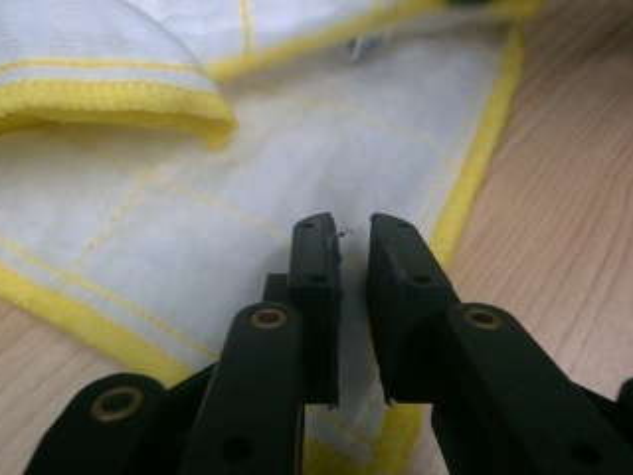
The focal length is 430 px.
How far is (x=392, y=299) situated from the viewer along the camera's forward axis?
7.7 cm

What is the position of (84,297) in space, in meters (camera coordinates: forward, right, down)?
(0.110, -0.060, 0.016)

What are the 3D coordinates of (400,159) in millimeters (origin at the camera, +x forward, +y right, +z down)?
(133, 26, -24)

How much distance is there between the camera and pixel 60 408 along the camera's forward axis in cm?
9.7

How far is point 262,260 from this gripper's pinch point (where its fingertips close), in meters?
0.023

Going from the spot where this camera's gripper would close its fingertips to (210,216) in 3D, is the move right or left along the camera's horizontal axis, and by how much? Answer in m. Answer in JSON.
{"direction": "left", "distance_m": 0.038}

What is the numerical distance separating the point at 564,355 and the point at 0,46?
0.154 meters

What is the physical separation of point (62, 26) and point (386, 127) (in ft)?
0.305

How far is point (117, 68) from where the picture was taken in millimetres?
103

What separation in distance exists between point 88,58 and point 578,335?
0.137 m

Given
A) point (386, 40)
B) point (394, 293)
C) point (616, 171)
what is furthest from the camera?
point (386, 40)

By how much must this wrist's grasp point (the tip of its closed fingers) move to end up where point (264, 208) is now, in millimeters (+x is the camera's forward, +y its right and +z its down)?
(10, -23, -16)

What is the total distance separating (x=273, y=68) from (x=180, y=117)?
0.143 feet

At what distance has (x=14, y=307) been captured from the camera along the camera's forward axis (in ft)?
0.358

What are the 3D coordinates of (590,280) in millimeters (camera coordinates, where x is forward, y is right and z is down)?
(114, 73, 11)

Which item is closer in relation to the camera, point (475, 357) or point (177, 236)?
point (475, 357)

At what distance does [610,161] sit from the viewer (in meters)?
0.133

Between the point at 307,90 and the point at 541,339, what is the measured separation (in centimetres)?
10.4

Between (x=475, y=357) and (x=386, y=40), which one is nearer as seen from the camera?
(x=475, y=357)

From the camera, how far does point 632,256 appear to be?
118 mm

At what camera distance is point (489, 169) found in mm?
132

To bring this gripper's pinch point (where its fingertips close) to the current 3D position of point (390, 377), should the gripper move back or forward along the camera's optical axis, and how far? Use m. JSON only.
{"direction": "back", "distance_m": 0.038}

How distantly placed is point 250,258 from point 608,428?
0.086 metres

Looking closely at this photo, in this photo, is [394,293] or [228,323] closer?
[394,293]

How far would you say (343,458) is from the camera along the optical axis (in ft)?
0.305

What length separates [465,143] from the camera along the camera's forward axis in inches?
5.35

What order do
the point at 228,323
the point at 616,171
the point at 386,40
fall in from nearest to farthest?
the point at 228,323, the point at 616,171, the point at 386,40
